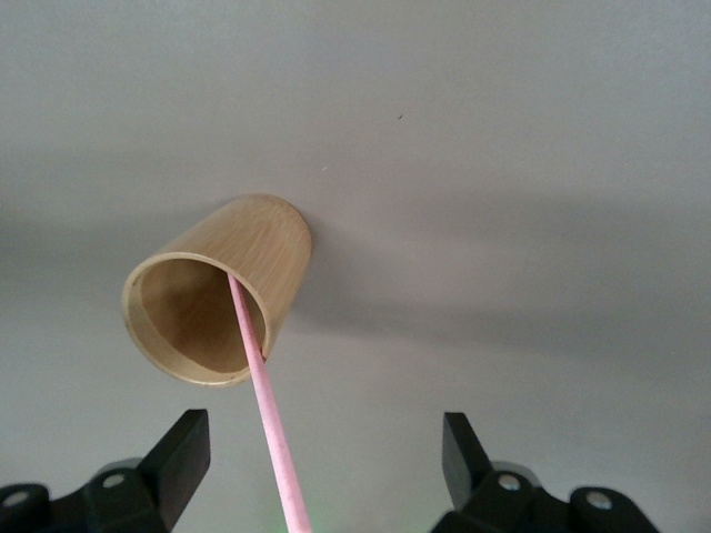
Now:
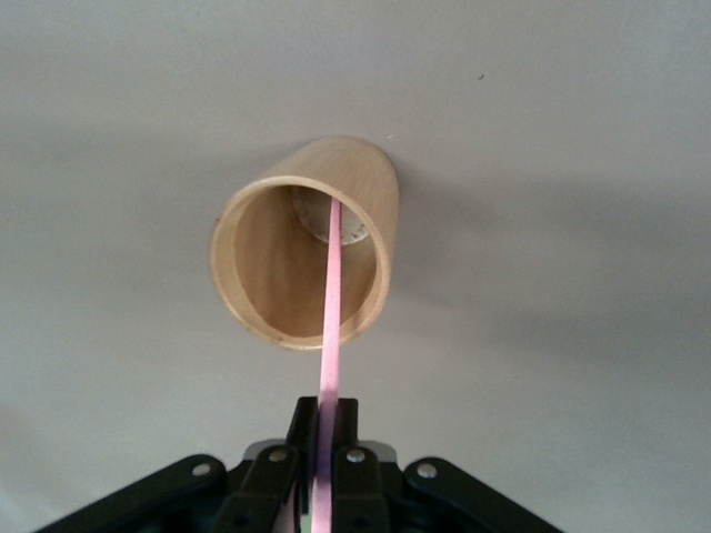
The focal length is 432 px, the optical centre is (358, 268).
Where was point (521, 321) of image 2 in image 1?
[453, 329]
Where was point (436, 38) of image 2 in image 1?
[359, 86]
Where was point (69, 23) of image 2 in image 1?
[34, 74]
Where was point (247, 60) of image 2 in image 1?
[196, 105]
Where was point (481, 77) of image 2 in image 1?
[400, 118]
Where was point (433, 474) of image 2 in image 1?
on the gripper
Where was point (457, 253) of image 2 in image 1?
[391, 270]
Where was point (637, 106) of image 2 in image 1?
[533, 141]
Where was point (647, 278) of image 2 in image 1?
[557, 287]
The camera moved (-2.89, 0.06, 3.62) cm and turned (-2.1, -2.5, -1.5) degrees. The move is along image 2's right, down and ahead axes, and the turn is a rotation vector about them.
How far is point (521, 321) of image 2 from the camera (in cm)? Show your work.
In image 1: (453, 329)
Lens distortion: small
Corrected for the turn = (453, 329) rotated by (2.1, 2.5, 1.5) degrees = (471, 316)
Parallax in x = 471 - 521 = -50 px
Pixels from centre = 471 - 358 = 113 px
Depth = (focal length · move right - pixels from centre · move ahead) / parallax = (432 · (-2.89) - 113 · 3.62) / (-50) = (-1248.48 - 409.06) / (-50) = -1657.54 / (-50) = 33.2 cm
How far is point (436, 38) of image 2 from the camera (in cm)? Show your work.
In image 1: (359, 86)
Lens distortion: small
Corrected for the turn = (359, 86) rotated by (2.1, 2.5, 1.5) degrees = (383, 67)
Parallax in x = 383 - 436 = -53 px
Pixels from centre = 383 - 358 = 25 px
Depth = (focal length · move right - pixels from centre · move ahead) / parallax = (432 · (-2.89) - 25 · 3.62) / (-53) = (-1248.48 - 90.5) / (-53) = -1338.98 / (-53) = 25.3 cm
